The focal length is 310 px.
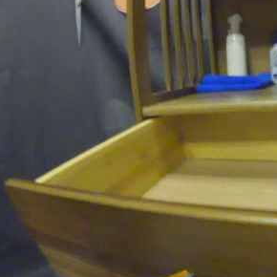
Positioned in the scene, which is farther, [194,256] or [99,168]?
[99,168]

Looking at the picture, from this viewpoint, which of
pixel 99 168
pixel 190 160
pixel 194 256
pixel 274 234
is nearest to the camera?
pixel 274 234

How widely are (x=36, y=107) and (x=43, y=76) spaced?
5.11 inches

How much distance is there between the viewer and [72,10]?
1.174 metres

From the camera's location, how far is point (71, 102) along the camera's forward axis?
119.8 centimetres

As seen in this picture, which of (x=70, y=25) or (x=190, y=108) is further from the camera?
(x=70, y=25)

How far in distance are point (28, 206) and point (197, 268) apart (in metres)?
0.172

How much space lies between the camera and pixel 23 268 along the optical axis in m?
1.093

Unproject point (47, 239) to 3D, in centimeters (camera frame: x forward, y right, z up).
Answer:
(27.7, -9.8, -10.5)

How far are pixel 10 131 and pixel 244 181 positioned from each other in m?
0.895

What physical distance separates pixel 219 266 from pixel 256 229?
4.4cm

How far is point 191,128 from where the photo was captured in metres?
0.519

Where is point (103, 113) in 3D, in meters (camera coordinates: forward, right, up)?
(1.287, -0.152, 0.119)

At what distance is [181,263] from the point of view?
0.177m

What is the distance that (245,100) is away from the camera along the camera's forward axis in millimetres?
396

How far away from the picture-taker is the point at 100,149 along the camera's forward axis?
0.381 meters

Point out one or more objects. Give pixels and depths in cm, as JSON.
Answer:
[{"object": "white pump bottle", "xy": [236, 47], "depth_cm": 64.5}]

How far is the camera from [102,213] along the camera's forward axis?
0.199 meters
